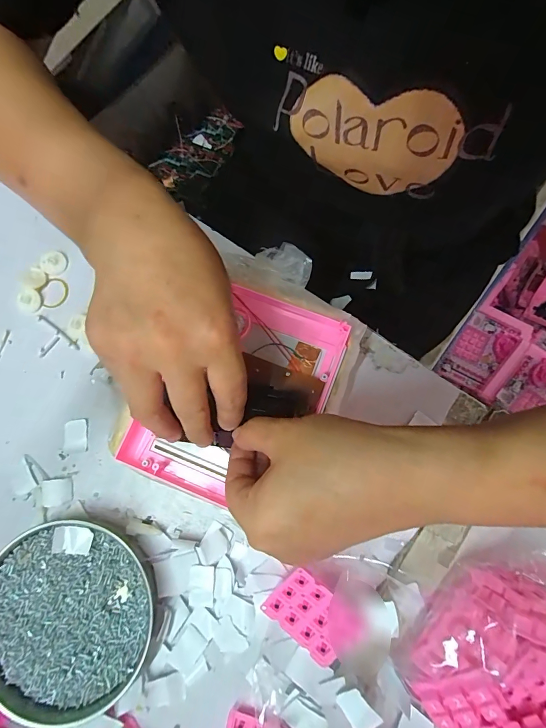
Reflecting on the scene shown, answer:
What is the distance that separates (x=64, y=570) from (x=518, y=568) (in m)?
0.33

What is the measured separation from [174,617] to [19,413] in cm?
22.1

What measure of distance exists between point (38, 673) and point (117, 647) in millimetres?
58

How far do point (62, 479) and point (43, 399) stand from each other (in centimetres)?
7.5

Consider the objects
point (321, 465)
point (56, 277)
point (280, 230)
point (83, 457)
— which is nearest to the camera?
point (321, 465)

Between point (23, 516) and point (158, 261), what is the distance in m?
0.27

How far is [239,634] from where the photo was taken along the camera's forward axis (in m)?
0.28

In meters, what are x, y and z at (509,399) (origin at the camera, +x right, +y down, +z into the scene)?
(0.432, 0.064, 0.657)

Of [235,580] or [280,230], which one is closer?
[235,580]

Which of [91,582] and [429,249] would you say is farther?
[429,249]

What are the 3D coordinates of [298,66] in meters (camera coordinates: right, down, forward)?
(0.015, -0.179, 0.216)

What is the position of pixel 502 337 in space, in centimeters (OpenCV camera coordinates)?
(43.6, -5.0, 68.4)

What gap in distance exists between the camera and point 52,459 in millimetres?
314

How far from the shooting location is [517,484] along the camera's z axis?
147mm

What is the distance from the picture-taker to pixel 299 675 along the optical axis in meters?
0.25

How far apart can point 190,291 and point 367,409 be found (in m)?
0.20

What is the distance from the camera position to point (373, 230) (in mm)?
409

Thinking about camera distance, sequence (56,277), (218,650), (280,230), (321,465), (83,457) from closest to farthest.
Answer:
(321,465) → (218,650) → (83,457) → (56,277) → (280,230)

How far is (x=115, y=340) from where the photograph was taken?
18.1 centimetres

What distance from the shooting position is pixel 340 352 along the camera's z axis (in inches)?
11.10

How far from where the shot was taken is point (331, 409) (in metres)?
0.28

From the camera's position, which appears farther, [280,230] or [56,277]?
[280,230]

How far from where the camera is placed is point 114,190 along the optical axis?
19.1 cm
